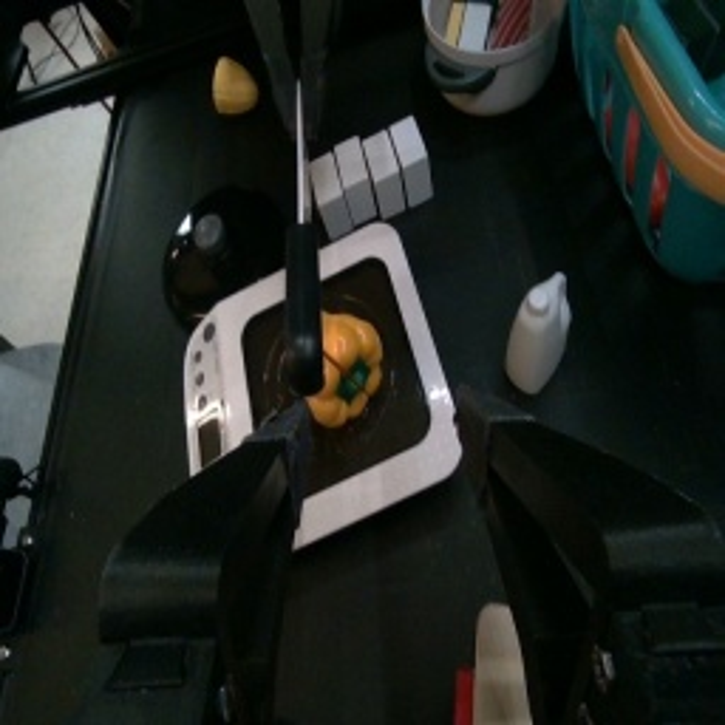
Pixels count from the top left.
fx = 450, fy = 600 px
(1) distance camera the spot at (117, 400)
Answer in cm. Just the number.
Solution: 39.0
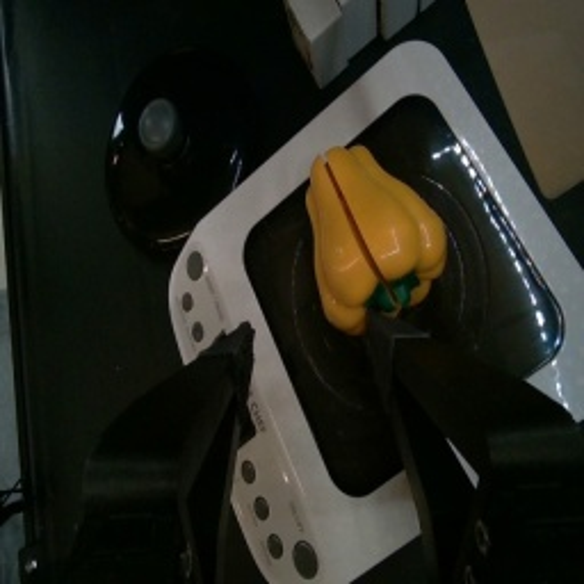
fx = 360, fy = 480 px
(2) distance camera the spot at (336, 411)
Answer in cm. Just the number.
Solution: 17.7
